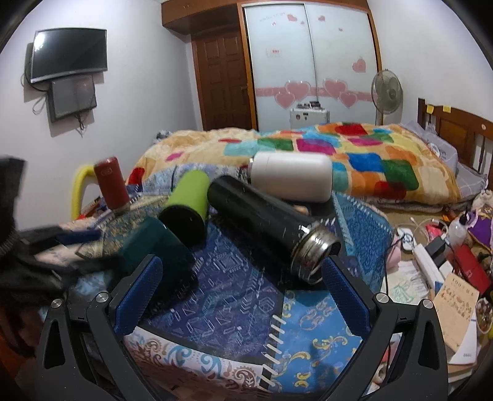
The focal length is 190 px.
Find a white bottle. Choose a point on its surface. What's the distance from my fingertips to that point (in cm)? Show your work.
Where the fingertips would meet: pixel (242, 257), depth ≈ 12.9 cm
White bottle: pixel (302, 177), depth ≈ 28.0 cm
Forward = object depth - fingertip depth = 28.0 - 12.9 = 15.1 cm
Right of the fingertips ≈ 9.2 cm
Down from the fingertips ≈ -7.8 cm
Distance = √(forward² + right² + down²) = √(15.1² + 9.2² + (-7.8)²) = 19.3 cm
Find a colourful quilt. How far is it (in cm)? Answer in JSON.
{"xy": [385, 162], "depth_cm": 57.1}
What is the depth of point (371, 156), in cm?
61.1
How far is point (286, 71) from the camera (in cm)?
164.8
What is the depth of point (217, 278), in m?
0.198
